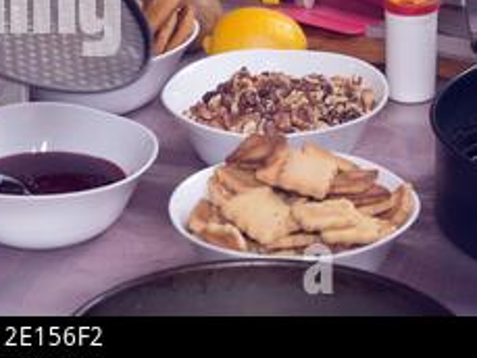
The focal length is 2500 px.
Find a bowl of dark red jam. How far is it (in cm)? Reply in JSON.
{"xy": [48, 167], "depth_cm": 174.9}
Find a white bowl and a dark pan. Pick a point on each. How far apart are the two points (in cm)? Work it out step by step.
White bowl: at (344, 259), depth: about 158.1 cm
Dark pan: at (261, 292), depth: about 151.5 cm
Offset in the image plane: about 6.1 cm
Depth offset = 158.1 - 151.5 = 6.6 cm
Distance = sqrt(offset in the image plane^2 + depth offset^2) = sqrt(6.1^2 + 6.6^2) = 9.0 cm
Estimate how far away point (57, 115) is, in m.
1.787
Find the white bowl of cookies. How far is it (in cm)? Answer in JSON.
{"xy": [294, 205], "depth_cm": 161.9}
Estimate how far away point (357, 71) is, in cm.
184.7
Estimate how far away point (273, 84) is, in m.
1.815
